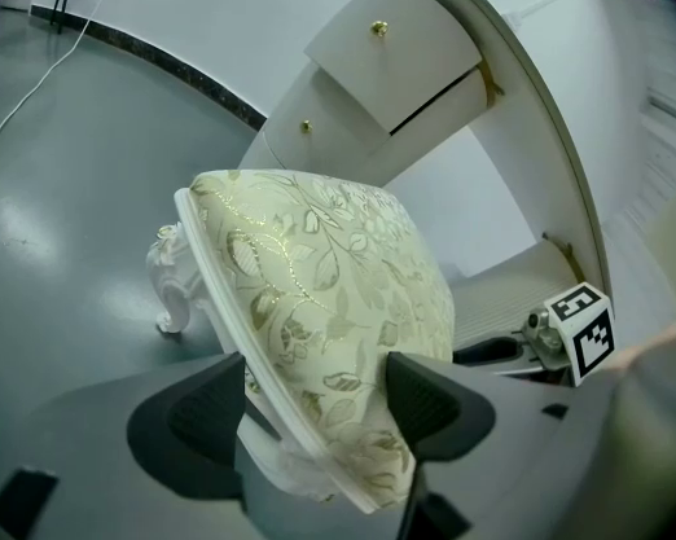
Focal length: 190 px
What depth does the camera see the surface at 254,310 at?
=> 7.4 centimetres
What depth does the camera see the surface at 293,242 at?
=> 8.9 centimetres
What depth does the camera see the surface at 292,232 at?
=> 9.1 centimetres
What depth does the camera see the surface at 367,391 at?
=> 8.1 centimetres
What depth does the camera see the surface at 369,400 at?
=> 8.0 centimetres
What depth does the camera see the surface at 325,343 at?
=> 7.8 centimetres
